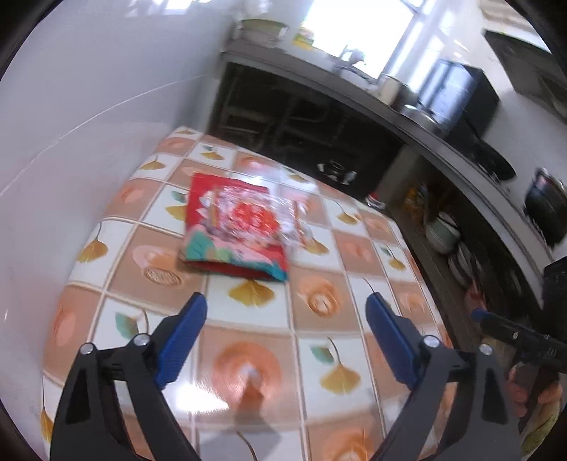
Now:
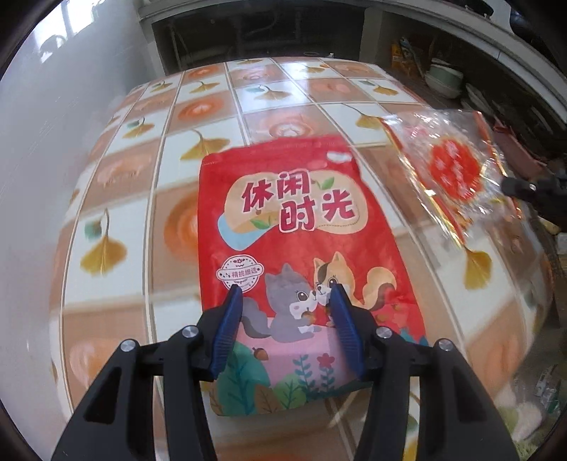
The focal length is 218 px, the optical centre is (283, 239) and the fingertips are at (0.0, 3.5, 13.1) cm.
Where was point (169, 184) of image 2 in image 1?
[218, 321]
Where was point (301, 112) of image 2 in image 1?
[333, 282]
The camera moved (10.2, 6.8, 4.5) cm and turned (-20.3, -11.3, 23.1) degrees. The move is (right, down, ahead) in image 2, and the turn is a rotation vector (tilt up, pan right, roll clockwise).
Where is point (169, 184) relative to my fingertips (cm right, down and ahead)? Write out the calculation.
In image 1: (218, 321)
Lens distortion: too large to triangulate
Estimated depth ≈ 17.6 cm
Right of the camera ≈ -10.4 cm
Down from the camera ≈ -5.0 cm
From the fingertips = (right, down, depth) - fingertips = (-10.4, -5.0, 17.6) - (0.0, 3.5, 13.1) = (-10.4, -8.5, 4.5) cm
Between the fingers? no
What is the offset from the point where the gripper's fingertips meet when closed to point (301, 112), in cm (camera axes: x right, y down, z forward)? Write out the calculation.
In image 1: (333, 282)
Lens distortion: significant, but it mostly cancels in the depth
Corrected for the turn = (333, 282) rotated by (20.3, 11.3, -23.1) degrees = (379, 172)
Disparity in x = 379 - 301 = 78 px
Pixels from centre = 379 - 283 = 96 px
Depth = (focal length × move right - pixels from centre × move ahead) / disparity = (218 × 10.2 - 96 × 4.5) / 78 = (2223.6 - 432) / 78 = 1791.6 / 78 = 23.0 cm
Right of the camera ≈ 2.2 cm
Down from the camera ≈ -15.2 cm
From the fingertips = (right, down, depth) - fingertips = (2.2, -15.2, 23.0) - (0.0, 3.5, 13.1) = (2.2, -18.7, 9.9) cm
Between the fingers? no
